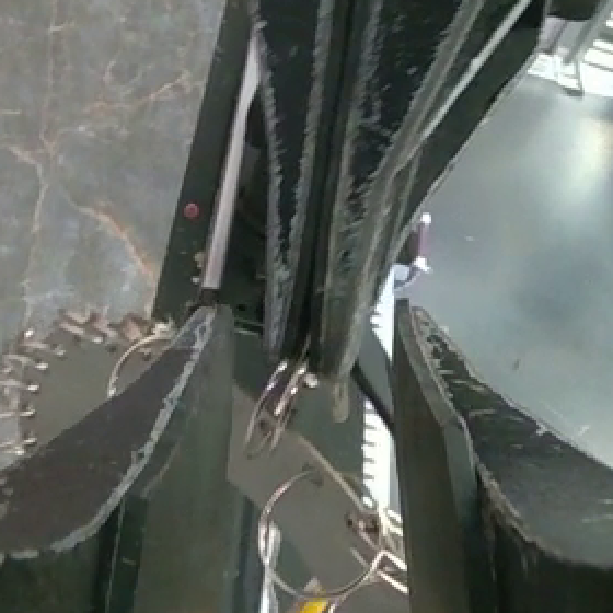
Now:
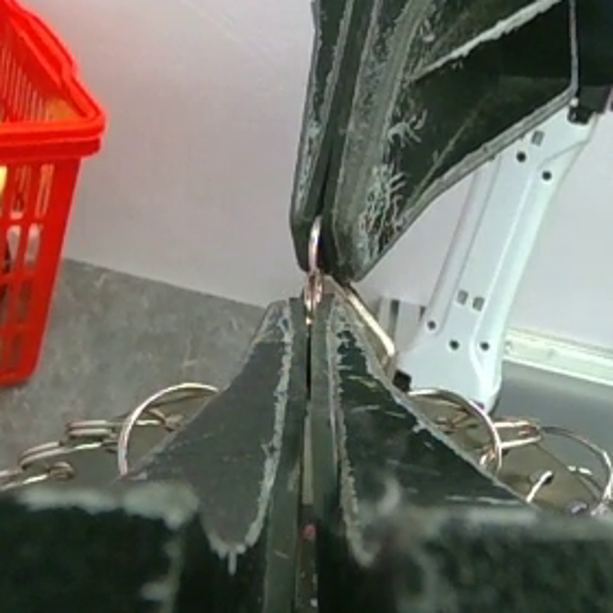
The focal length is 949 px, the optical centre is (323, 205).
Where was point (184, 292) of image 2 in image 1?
out of view
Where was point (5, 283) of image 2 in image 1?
out of view
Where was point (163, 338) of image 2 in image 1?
out of view
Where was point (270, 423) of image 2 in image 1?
on the gripper
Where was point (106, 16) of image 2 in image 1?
out of view
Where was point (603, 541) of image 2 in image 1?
on the gripper
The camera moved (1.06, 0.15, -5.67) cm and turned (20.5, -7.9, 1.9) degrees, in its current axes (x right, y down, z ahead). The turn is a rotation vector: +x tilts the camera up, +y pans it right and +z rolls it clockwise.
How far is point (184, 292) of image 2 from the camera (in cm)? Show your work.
Match in image 1: out of view, so can't triangulate
Depth by eye ≈ 89.5 cm
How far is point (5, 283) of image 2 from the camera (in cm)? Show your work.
Match in image 1: out of view, so can't triangulate
Depth by eye ≈ 67.7 cm
